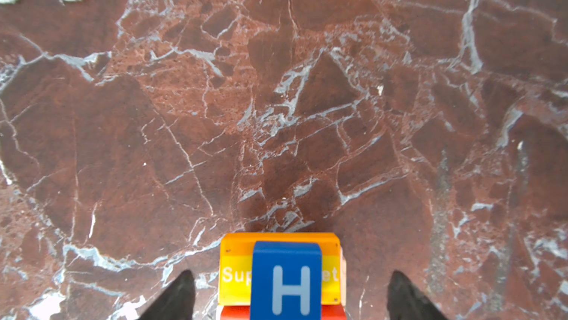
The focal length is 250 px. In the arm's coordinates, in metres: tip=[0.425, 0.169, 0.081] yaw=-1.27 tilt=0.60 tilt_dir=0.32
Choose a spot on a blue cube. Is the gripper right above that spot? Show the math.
Blue cube: at (286, 289)
Going straight down, the gripper lands at: (286, 270)
Offset right in the image ≈ 0.000 m
Offset up in the image ≈ -0.007 m
Image right, in the arm's axes = (cos(yaw), sin(yaw)) = (cos(-1.27), sin(-1.27)) = (0.296, -0.955)
Image up, in the arm's axes = (-sin(yaw), cos(yaw)) = (0.955, 0.296)
Move = offset right · image right + offset up · image up = 0.000 · (0.296, -0.955) + (-0.007) · (0.955, 0.296) = (-0.007, -0.002) m
Target = tip + move = (0.425, 0.169) + (-0.007, -0.002) = (0.418, 0.167) m
Distance to move = √((-0.007)² + (-0.002)²) = 0.007 m
Lined up (within 0.02 m)? 0.007 < 0.02, so yes
